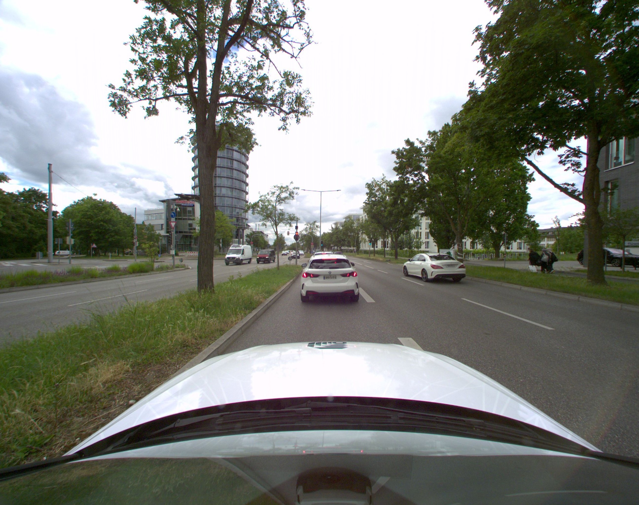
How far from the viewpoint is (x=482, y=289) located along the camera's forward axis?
917 centimetres

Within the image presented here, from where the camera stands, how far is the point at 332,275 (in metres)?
6.94

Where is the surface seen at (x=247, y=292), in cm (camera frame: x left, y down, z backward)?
(220, 118, -691)

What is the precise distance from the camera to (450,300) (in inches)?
285

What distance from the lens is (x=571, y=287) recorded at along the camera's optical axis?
25.7ft

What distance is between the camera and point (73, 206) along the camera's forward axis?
181 feet

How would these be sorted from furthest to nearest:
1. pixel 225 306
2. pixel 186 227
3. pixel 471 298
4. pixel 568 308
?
pixel 186 227 > pixel 471 298 > pixel 568 308 > pixel 225 306

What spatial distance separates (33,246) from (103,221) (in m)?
30.8

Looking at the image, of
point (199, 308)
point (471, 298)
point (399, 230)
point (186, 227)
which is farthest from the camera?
point (186, 227)

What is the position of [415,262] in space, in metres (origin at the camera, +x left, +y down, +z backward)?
(-4.98, 0.64, -12.97)

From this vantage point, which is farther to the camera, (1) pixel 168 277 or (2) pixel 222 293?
(1) pixel 168 277

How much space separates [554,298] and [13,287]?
21649 mm

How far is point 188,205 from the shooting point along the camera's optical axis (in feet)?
211

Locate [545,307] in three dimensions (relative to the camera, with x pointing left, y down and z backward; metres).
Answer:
(-5.76, 1.46, -6.22)

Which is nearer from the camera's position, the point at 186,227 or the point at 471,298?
the point at 471,298

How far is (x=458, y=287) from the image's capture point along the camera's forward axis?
31.7 feet

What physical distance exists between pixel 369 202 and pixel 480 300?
26.3m

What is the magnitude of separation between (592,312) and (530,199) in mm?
31367

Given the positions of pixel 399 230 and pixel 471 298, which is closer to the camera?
pixel 471 298

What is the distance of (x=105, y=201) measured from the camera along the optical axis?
193 feet

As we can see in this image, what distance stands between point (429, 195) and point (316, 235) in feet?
164

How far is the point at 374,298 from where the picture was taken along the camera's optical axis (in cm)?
767

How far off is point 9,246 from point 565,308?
83.4m
